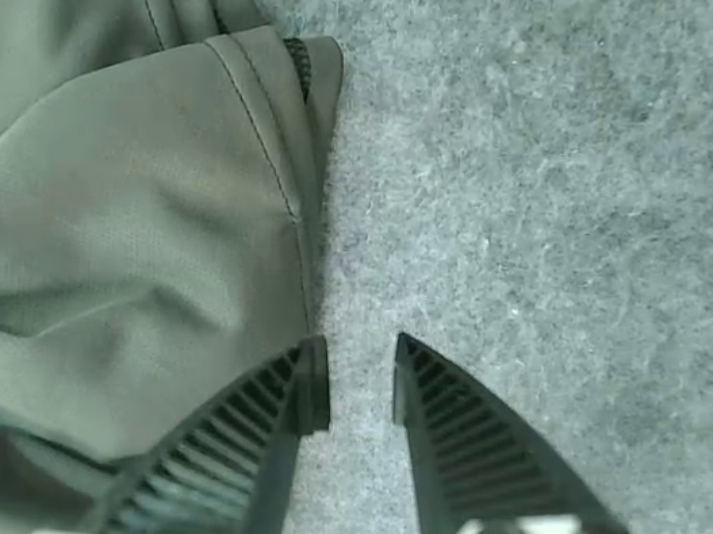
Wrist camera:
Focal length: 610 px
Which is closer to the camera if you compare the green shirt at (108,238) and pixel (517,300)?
green shirt at (108,238)
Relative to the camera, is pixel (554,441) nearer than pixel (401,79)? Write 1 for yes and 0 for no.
0
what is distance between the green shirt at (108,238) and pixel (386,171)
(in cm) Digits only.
9.4
